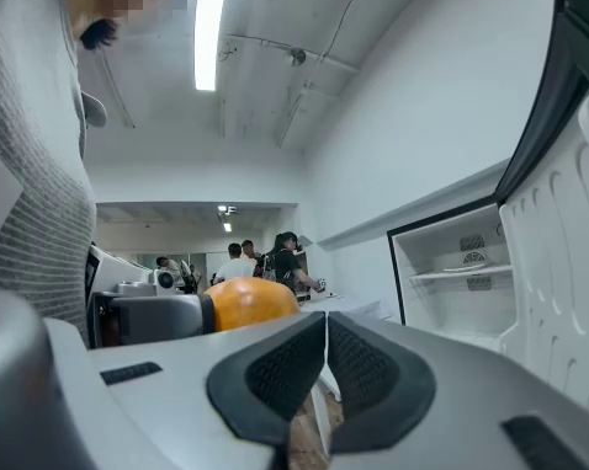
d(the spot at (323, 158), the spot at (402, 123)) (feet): 4.4
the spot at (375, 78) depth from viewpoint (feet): 4.5
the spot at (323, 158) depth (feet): 7.9
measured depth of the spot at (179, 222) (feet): 14.9
